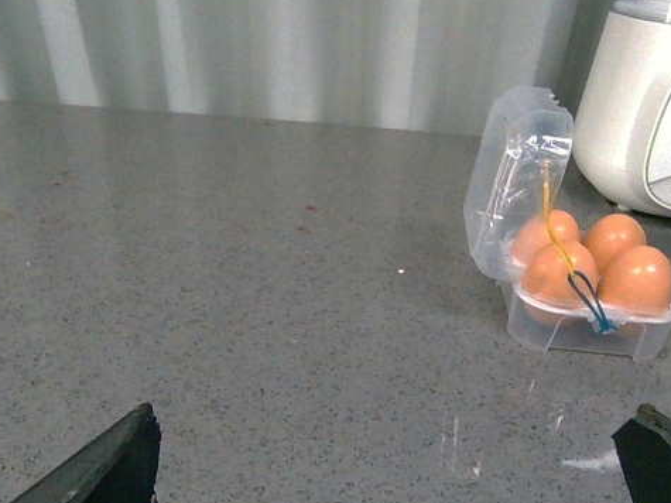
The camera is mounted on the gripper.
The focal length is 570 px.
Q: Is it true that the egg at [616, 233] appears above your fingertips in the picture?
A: Yes.
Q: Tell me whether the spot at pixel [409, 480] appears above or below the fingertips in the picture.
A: Below.
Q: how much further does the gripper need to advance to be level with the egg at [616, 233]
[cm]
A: 25.6 centimeters.
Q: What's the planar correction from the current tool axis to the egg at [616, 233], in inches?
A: Right by 6.7 inches; down by 2.7 inches.
